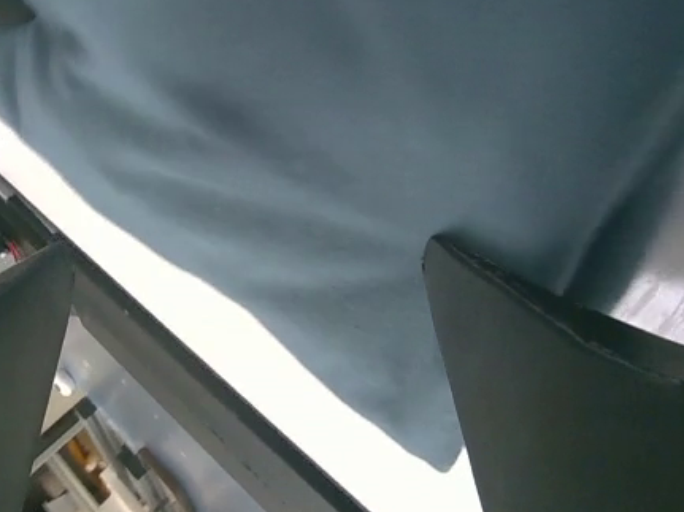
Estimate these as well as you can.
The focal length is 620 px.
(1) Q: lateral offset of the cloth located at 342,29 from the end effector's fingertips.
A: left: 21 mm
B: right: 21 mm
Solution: B
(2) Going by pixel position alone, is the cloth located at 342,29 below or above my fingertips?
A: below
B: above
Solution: B
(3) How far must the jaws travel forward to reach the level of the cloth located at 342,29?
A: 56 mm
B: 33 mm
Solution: B
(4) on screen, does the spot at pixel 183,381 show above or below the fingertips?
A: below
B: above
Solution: A
